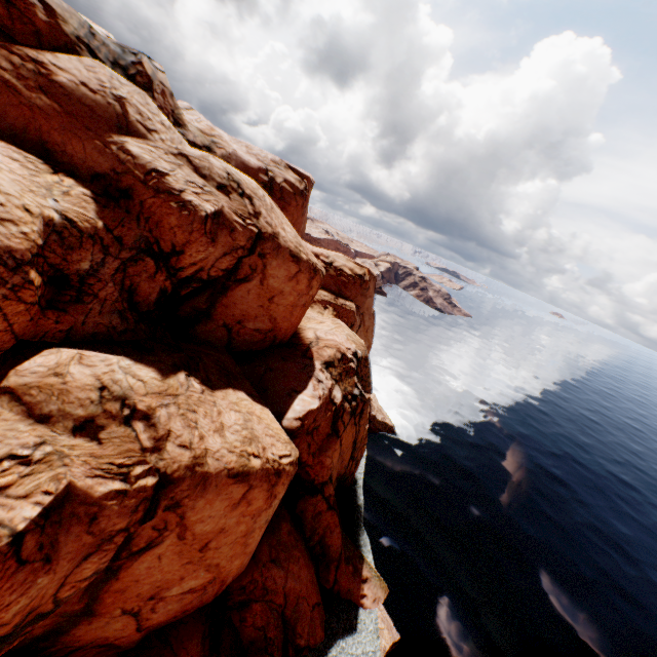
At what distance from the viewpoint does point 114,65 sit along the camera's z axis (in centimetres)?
2003

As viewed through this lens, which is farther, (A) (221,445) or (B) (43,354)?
(A) (221,445)

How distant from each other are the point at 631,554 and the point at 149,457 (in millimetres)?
61552

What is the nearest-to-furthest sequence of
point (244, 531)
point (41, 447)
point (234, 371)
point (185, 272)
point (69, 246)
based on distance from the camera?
1. point (41, 447)
2. point (69, 246)
3. point (244, 531)
4. point (185, 272)
5. point (234, 371)

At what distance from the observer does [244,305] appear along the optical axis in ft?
80.5

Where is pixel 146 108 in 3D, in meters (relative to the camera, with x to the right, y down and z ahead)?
(-10.94, -13.22, 19.72)

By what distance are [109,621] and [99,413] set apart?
32.9ft

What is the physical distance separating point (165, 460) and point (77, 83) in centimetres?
1950

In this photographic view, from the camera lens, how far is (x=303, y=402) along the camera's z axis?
76.3ft

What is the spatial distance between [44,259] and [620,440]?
4332 inches

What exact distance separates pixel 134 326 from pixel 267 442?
31.5 feet

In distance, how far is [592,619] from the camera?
32.7 m

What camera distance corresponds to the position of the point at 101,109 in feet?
57.3

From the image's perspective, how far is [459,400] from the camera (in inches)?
2633

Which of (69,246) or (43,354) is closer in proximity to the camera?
(43,354)

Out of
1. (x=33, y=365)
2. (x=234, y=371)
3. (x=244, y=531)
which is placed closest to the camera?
(x=33, y=365)

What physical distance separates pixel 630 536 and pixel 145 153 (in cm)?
7252

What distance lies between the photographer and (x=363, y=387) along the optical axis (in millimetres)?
32781

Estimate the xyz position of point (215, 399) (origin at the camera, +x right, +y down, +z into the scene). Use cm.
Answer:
(-604, 380, 1750)

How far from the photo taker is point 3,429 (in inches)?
434

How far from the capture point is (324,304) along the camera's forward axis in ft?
140

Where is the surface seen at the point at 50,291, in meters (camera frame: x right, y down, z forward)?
(-12.03, -1.62, 14.23)

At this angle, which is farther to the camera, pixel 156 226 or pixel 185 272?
pixel 185 272
